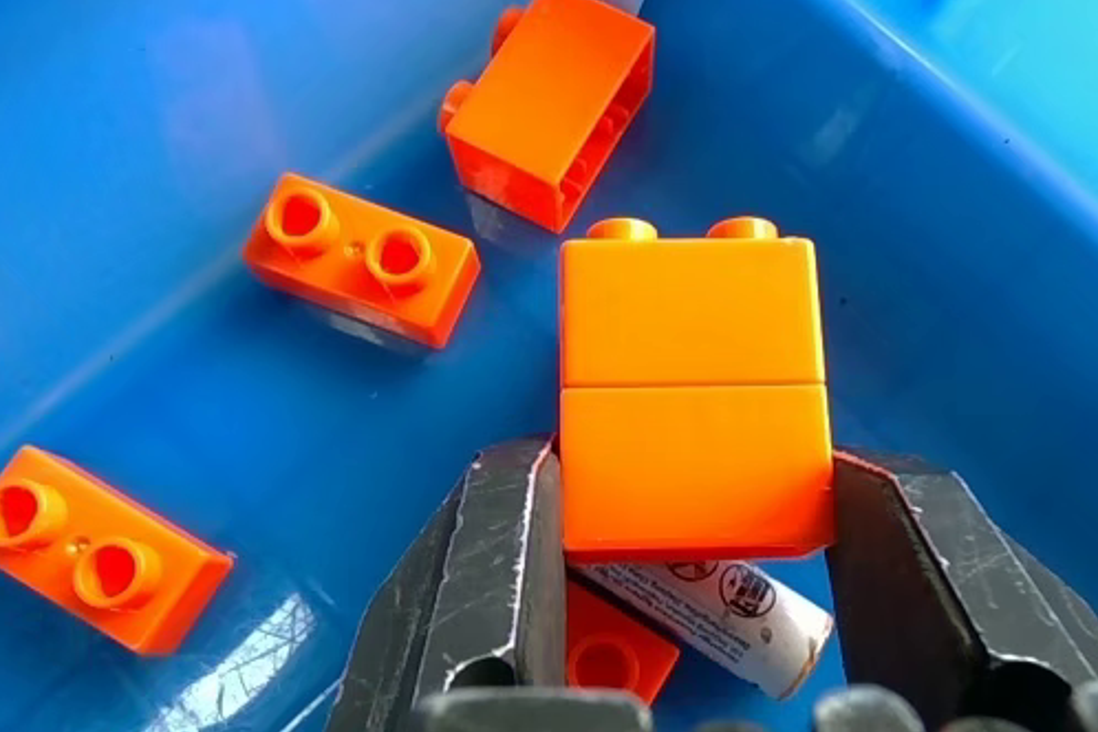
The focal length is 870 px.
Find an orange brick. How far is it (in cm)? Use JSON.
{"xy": [49, 525], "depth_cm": 11.1}
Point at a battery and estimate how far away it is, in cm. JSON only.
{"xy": [719, 605], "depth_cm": 11.6}
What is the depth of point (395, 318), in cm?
12.6
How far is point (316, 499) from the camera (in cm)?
12.9
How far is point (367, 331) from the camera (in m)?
0.135
